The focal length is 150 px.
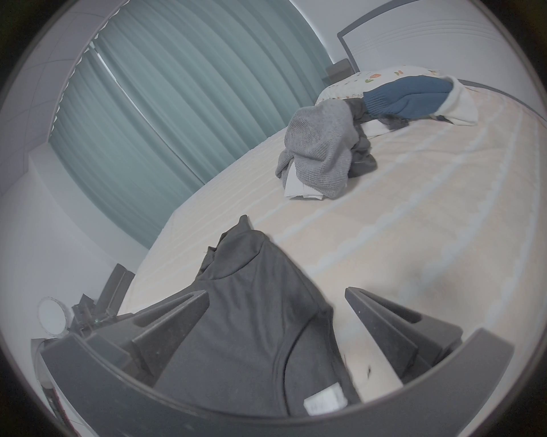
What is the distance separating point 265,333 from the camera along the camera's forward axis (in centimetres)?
13.4

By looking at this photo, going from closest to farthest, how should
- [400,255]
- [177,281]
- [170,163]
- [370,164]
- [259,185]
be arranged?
[400,255], [370,164], [177,281], [259,185], [170,163]

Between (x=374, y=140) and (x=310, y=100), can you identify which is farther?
(x=310, y=100)

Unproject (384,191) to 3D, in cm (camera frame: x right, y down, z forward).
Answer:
(15.8, -3.9, 17.6)

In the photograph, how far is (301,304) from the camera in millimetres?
137

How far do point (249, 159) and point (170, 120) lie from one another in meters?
1.007

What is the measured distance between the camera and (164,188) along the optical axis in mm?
1396

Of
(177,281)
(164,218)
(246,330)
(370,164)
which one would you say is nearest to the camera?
(246,330)

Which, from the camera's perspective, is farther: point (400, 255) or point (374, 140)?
point (374, 140)

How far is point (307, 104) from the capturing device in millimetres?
1137

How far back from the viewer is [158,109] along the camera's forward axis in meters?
0.924

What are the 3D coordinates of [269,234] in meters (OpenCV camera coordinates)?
(-0.005, 0.027, 0.252)

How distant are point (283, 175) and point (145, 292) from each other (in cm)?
64.0

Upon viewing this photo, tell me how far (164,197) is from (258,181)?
1.572 m

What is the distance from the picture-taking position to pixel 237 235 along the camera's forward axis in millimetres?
255

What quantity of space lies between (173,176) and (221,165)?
21.61 inches

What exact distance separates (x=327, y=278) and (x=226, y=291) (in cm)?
14.7

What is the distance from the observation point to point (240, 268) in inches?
8.65

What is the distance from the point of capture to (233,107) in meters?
1.051

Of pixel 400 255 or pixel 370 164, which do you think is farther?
pixel 370 164

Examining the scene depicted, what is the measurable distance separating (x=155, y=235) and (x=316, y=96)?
8.628 feet

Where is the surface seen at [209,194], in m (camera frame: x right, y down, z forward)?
(-0.344, -0.135, 0.762)

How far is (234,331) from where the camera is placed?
0.153 m
